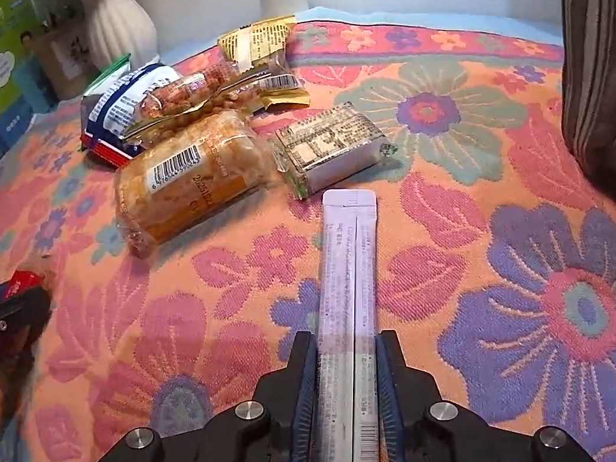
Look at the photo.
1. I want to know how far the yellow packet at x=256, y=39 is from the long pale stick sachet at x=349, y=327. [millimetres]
About 219 millimetres apart.
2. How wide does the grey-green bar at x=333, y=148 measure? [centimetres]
Approximately 5.4 centimetres.
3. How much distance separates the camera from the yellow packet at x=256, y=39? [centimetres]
Approximately 23.0 centimetres.
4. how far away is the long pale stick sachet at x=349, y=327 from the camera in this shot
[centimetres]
It's about 13.1 centimetres away.
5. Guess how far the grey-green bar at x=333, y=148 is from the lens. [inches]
Roughly 6.8 inches.
